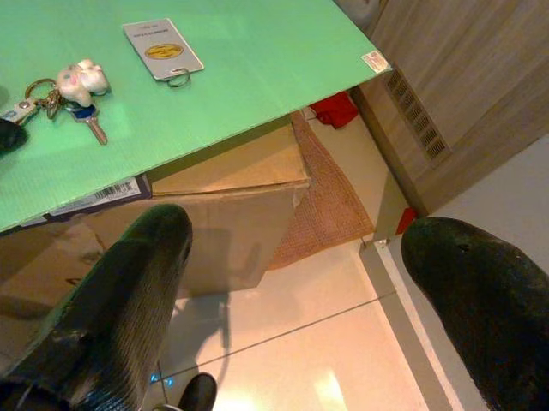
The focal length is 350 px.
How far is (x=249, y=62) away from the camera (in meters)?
0.35

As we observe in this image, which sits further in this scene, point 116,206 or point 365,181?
point 365,181

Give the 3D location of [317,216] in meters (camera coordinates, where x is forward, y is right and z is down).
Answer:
(0.876, 0.119, 0.039)

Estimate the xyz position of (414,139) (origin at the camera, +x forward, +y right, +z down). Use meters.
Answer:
(0.825, 0.346, -0.148)

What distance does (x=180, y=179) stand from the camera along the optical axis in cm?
33.0

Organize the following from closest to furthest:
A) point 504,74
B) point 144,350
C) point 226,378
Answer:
1. point 144,350
2. point 504,74
3. point 226,378

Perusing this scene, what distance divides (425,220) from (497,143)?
66.2 centimetres

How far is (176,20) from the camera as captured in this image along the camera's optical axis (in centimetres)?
35.9

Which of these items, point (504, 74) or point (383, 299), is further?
point (383, 299)

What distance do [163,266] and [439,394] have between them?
2.598ft

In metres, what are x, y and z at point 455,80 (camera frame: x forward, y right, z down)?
(0.679, 0.366, -0.238)

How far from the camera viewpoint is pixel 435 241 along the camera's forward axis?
0.286 ft

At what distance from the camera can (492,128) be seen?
632mm

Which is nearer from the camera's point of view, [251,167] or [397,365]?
[251,167]

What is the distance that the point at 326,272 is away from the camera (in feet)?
2.68

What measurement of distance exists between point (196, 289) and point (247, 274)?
0.11 metres

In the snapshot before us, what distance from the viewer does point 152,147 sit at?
0.29 m

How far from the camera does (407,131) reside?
839mm

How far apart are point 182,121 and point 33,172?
0.12m

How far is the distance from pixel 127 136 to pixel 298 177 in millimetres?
166

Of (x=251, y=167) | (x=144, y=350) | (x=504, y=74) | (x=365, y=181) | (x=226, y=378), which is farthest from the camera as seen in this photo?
(x=365, y=181)

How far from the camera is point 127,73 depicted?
317mm

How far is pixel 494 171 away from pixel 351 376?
496 millimetres
